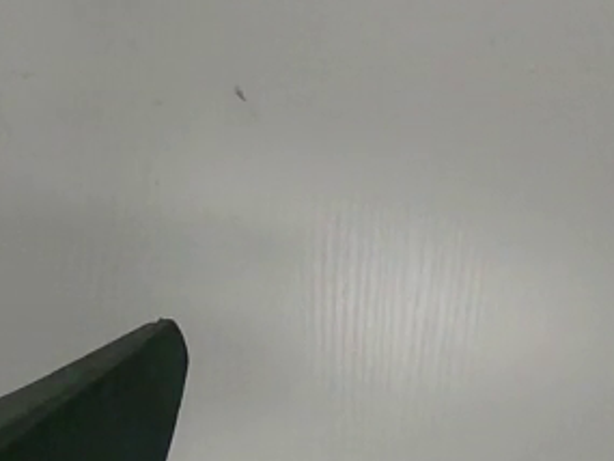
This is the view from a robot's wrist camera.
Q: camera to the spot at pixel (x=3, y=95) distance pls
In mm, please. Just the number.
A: 347
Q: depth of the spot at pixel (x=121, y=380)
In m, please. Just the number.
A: 0.125
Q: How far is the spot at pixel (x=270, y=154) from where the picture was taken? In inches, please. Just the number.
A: 14.3
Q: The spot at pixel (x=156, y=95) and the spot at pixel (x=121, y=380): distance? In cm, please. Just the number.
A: 24.7
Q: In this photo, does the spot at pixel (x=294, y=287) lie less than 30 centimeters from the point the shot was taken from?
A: No.
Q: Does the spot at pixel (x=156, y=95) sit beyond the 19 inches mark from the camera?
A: No.
